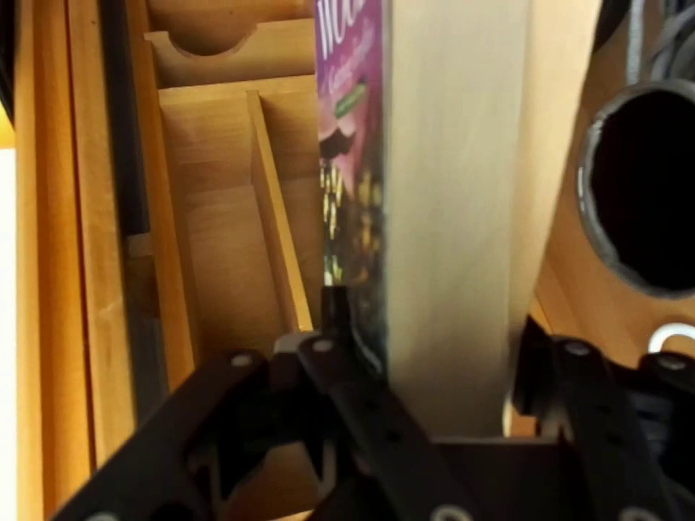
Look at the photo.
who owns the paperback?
Can't tell from the photo.
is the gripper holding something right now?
Yes, it has a thick paperback book between its fingers.
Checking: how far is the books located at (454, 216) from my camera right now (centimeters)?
approximately 11 centimeters
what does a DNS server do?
Translates domain names to IP addresses.
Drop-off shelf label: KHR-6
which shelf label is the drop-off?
KHR-6
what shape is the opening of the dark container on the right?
It's round.
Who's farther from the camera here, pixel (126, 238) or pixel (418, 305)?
pixel (126, 238)
